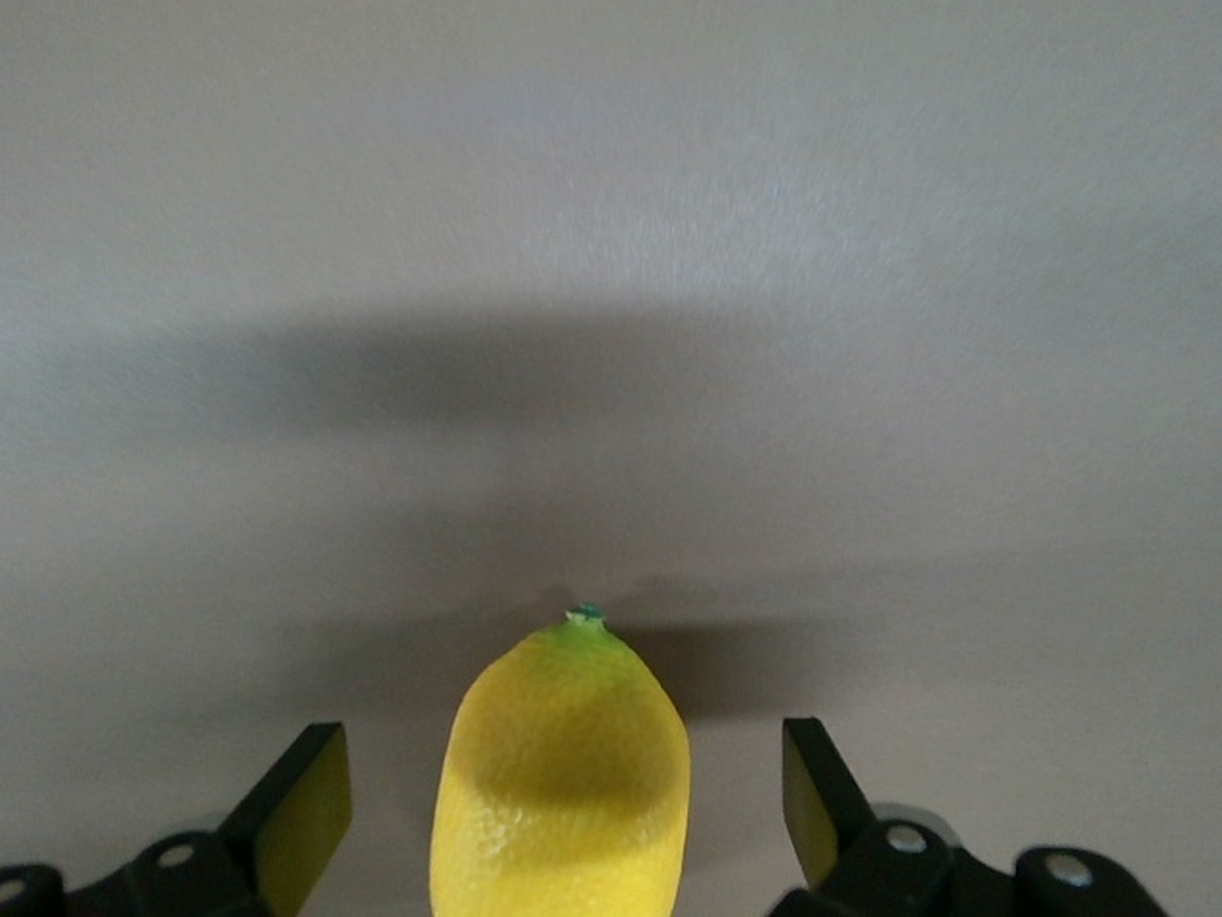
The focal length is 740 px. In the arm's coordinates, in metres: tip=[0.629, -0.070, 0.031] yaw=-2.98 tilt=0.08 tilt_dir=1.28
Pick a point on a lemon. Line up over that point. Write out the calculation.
Lemon: pixel (568, 782)
Where the gripper would land: (567, 730)
Offset right in the image ≈ 0.002 m
Offset up in the image ≈ 0.003 m
Image right, in the arm's axes = (cos(yaw), sin(yaw)) = (cos(-2.98), sin(-2.98)) = (-0.987, -0.161)
Image up, in the arm's axes = (-sin(yaw), cos(yaw)) = (0.161, -0.987)
Move = offset right * image right + offset up * image up = 0.002 * (-0.987, -0.161) + 0.003 * (0.161, -0.987) = (-0.001, -0.003) m
Target = tip + move = (0.629, -0.070) + (-0.001, -0.003) = (0.628, -0.073) m
Length of the move = sqrt((-0.001)^2 + (-0.003)^2) = 0.003 m
Already lined up (within 0.02 m)? 0.003 < 0.02, so yes
